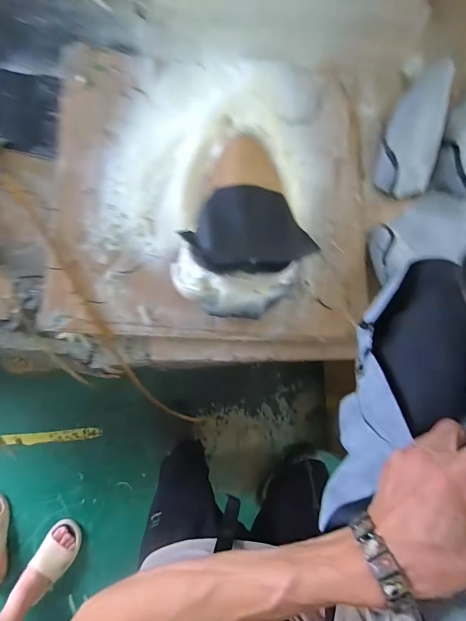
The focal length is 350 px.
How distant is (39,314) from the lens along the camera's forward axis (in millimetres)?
624

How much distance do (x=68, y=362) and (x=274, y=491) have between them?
97.8 cm

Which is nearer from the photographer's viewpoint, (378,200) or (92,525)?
(378,200)

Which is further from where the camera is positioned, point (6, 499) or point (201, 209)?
point (6, 499)

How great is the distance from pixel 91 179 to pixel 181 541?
0.633m

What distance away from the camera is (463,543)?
0.254 meters

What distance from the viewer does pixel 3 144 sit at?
0.617 m

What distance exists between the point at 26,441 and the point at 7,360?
0.305 m

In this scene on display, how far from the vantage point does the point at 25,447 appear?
1295mm

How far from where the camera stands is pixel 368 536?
0.277m

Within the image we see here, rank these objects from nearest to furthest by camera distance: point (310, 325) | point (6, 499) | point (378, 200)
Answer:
point (310, 325)
point (378, 200)
point (6, 499)

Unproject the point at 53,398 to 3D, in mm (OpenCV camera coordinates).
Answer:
(-687, 334, 1341)

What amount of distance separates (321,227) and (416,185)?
0.744 ft

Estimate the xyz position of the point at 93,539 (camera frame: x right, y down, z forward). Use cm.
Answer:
(-49.8, 81.1, 126.6)

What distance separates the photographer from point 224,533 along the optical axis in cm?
54.2

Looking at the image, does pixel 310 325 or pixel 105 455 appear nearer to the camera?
pixel 310 325

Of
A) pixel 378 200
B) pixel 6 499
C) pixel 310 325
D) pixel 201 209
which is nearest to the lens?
pixel 201 209

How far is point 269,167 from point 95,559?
4.611ft

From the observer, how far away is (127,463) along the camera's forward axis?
132.7cm

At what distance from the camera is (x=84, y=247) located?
0.642m

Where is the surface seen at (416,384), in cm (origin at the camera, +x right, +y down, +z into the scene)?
(19.1, 7.6, 37.3)

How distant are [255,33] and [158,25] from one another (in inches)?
8.28

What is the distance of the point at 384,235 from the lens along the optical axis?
0.676 metres
